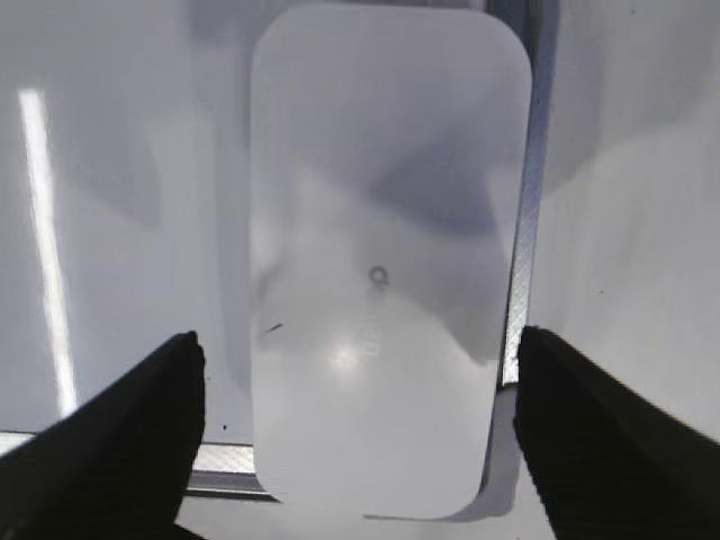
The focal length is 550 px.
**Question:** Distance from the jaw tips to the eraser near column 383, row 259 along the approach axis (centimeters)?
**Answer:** 1.8 cm.

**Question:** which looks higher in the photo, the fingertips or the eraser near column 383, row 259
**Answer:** The eraser near column 383, row 259.

